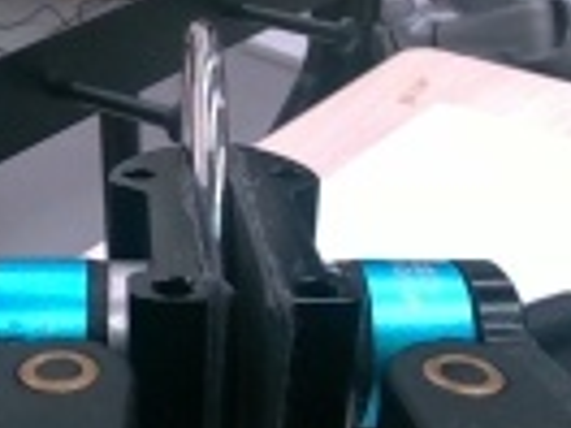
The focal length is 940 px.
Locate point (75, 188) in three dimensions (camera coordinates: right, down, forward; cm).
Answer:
(-39.3, -4.9, 172.0)

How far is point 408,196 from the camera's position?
53.1 cm

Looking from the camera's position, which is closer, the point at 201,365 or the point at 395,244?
the point at 201,365

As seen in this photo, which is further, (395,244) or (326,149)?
(326,149)

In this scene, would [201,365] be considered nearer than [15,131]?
Yes

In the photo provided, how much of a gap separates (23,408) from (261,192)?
1.68 inches

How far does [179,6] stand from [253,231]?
0.166 meters

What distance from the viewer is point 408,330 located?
8.8 cm

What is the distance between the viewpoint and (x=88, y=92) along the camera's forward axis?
210 millimetres

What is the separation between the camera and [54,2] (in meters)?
2.556

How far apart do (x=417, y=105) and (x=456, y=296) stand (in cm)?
57.5

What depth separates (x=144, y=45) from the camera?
23.9cm

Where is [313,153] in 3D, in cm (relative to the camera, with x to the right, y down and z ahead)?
(1.5, -3.7, 59.0)

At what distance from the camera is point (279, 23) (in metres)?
0.251

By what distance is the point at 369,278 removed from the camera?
92mm

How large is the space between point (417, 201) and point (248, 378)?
0.443 metres

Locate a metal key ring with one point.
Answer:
(201,136)

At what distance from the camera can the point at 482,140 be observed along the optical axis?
1.924ft
